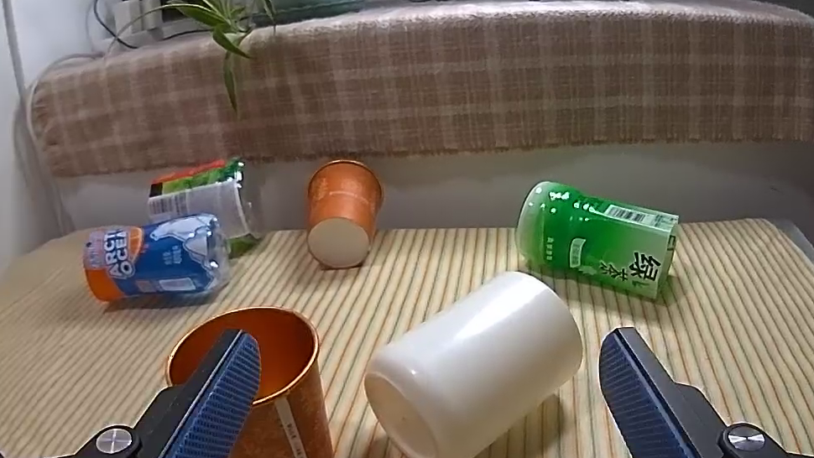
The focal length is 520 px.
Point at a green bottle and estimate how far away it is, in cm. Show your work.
Position in the image: (599, 238)
Opposite edges: (585, 280), (606, 198)
Span in pixels = sqrt((606 - 585)^2 + (280 - 198)^2) = 85 px
Real span: about 6.3 cm
Distance = focal length * real span / span in pixels = 520 * 6.3 / 85 = 38.5 cm
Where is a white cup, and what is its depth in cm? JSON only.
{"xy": [473, 379], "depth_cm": 21.9}
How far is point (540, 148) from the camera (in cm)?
48.2
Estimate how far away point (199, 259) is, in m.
0.376
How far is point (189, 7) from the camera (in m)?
0.411
